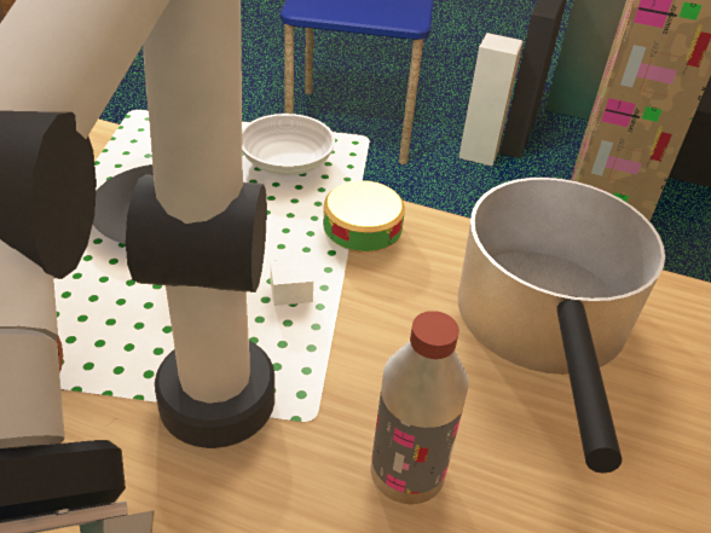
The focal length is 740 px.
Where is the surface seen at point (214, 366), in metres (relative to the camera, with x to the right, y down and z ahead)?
(-0.104, 0.074, 0.545)

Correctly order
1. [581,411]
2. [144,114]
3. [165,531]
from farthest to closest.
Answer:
1. [144,114]
2. [165,531]
3. [581,411]

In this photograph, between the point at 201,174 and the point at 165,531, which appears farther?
the point at 165,531

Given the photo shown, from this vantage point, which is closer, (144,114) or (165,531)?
(165,531)

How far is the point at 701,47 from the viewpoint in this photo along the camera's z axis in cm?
155.9

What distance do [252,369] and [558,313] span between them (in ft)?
0.82

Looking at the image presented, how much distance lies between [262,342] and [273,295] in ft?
0.16

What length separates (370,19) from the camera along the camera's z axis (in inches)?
84.38

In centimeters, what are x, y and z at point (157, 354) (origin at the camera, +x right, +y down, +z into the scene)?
(-17.3, 7.7, 64.9)

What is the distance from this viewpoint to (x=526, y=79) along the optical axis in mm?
2300

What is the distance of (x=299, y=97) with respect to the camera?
269.9 centimetres

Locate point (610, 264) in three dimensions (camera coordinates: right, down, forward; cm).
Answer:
(25.3, -0.2, 73.8)

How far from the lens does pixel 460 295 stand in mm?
709

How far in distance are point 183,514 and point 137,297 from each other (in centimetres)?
23.2

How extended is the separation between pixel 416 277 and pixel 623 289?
20.1 centimetres

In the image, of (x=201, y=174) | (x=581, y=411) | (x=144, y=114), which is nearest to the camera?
(x=201, y=174)

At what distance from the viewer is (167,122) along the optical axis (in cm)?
42.6

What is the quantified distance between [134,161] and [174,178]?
1.475ft

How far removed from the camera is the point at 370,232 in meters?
0.74

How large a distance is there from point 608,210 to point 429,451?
1.093 feet

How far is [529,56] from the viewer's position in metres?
2.25

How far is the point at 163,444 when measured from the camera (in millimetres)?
584

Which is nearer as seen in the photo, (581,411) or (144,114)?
(581,411)
